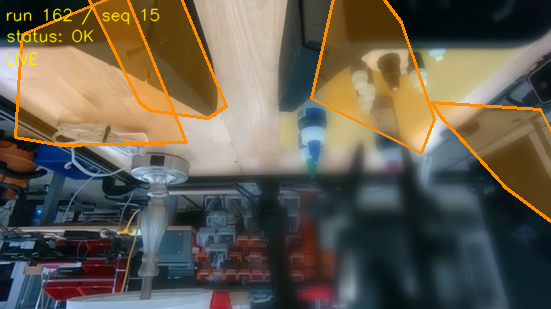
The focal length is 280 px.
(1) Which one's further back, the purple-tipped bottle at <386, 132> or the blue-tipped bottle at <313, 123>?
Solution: the purple-tipped bottle
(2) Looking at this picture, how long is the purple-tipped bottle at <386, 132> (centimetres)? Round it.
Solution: 12 centimetres
